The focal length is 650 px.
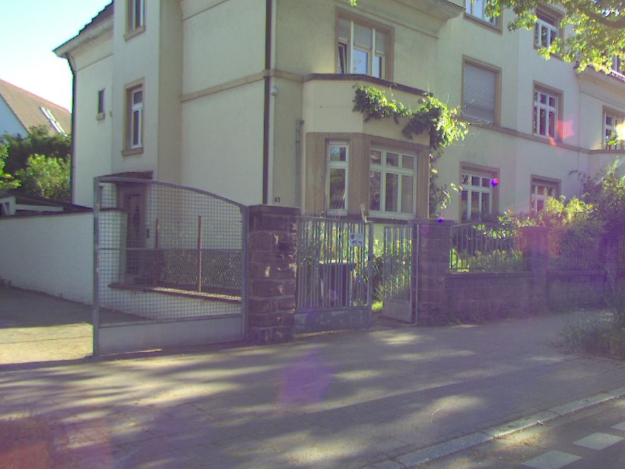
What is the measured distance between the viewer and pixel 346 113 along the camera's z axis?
50.2ft

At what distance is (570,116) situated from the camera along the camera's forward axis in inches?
931

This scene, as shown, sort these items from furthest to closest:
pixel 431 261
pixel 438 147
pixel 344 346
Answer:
pixel 438 147
pixel 431 261
pixel 344 346

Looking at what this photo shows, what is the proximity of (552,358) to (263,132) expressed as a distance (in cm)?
931

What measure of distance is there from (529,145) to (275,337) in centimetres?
1583

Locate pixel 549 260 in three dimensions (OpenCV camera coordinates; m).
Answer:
(5.74, 0.61, 15.30)

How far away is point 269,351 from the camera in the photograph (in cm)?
815

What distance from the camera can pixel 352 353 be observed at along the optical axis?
8097 millimetres

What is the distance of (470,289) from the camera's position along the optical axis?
11.8 metres

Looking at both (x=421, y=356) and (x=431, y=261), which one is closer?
(x=421, y=356)

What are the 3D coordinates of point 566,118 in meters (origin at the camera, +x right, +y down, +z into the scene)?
(9.38, -4.14, 23.44)

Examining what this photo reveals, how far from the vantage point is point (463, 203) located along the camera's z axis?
22996 mm

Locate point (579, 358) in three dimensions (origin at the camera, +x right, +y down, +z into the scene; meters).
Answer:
(3.52, 1.56, 8.28)

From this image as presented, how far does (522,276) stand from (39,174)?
71.5 ft

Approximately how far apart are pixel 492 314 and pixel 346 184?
4.87 m

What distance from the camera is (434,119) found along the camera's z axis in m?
16.3

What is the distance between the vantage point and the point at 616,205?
51.9ft

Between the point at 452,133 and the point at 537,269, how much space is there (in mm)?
6930

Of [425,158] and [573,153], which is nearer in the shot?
[425,158]

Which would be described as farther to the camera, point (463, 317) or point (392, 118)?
point (392, 118)

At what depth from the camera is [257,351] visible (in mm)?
8113

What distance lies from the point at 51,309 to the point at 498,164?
46.5ft

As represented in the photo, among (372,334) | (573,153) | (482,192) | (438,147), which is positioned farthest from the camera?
(573,153)
